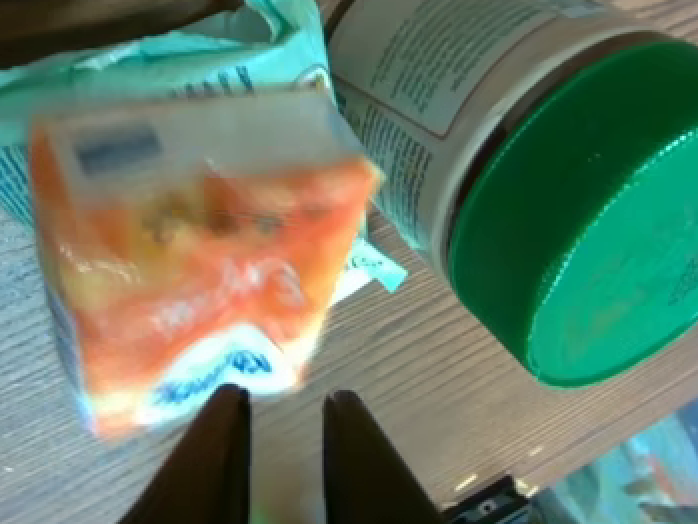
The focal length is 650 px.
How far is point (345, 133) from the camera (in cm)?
11.8
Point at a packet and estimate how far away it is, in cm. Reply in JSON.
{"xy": [201, 223], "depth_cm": 10.4}
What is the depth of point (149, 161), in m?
0.10
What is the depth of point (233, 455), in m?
0.08
